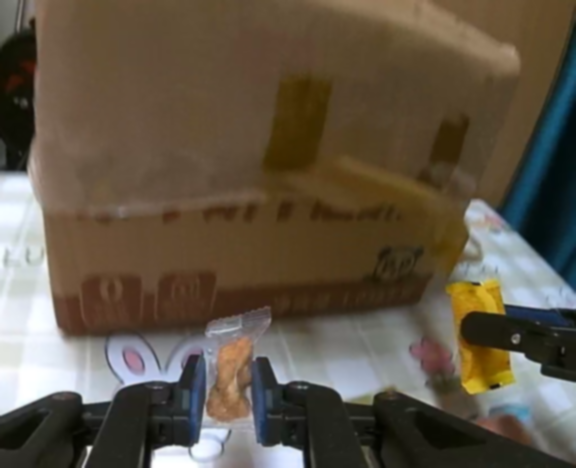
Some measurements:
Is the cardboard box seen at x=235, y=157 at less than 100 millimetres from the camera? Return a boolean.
false
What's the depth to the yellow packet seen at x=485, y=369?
246 millimetres
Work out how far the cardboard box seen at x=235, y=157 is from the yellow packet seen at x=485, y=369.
204 millimetres
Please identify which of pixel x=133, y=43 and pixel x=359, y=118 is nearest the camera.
pixel x=133, y=43
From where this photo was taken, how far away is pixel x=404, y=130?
236 millimetres
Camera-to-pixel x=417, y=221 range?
290 millimetres
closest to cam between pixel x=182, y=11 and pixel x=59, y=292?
pixel x=182, y=11
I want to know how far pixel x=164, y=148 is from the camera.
187 millimetres
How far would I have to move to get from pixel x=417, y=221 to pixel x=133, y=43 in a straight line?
217 millimetres
